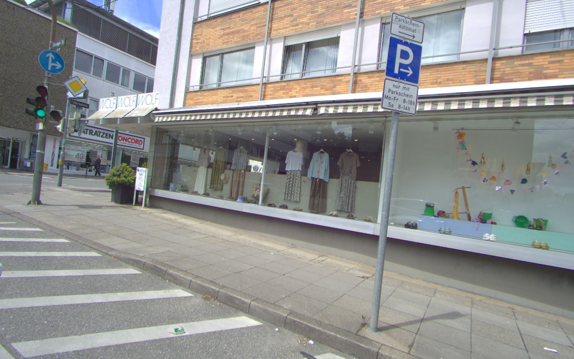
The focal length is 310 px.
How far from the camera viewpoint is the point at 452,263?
5185mm

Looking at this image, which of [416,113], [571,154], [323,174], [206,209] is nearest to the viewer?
[416,113]

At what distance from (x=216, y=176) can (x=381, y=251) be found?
545cm

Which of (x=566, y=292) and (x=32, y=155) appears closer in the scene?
(x=566, y=292)

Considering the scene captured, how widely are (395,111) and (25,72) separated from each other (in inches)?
1089

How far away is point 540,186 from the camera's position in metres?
5.28

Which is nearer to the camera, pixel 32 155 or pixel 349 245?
pixel 349 245

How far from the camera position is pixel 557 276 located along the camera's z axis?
444 centimetres

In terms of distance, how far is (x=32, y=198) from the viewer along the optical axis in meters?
9.65

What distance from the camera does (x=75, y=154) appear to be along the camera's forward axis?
83.0ft

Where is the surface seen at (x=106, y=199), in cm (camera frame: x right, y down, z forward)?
(-641, 68, 1100)

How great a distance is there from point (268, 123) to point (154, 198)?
16.6ft

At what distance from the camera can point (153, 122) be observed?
31.4ft

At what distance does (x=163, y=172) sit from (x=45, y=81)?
62.2 ft

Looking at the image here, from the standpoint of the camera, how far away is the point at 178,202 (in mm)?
9453

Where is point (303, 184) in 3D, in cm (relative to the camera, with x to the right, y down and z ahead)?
(41, 11, 775)

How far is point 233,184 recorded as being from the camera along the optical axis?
888cm

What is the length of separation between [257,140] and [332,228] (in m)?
5.08

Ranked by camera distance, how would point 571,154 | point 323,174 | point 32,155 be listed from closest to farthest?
point 571,154, point 323,174, point 32,155

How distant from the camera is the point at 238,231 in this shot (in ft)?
25.7

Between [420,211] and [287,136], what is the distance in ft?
14.1

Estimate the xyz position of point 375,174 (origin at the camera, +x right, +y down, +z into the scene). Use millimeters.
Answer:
(4554, -235, 15800)

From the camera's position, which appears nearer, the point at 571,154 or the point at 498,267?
the point at 498,267
